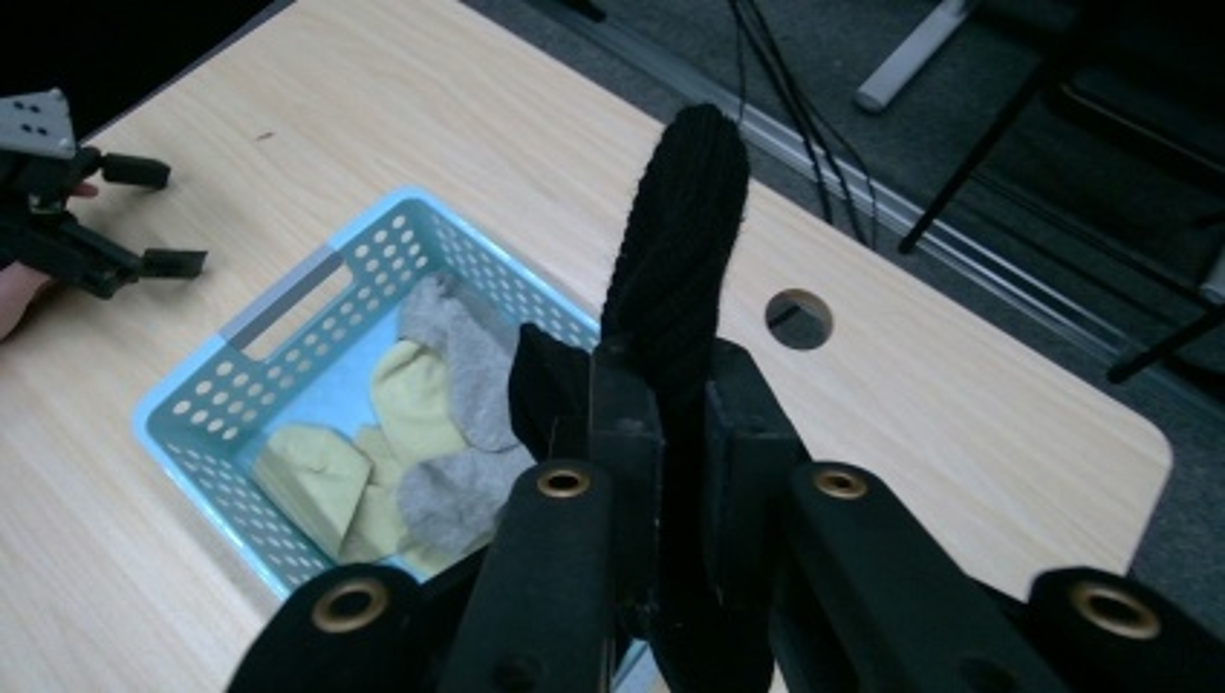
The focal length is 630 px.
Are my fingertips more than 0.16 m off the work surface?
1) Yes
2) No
1)
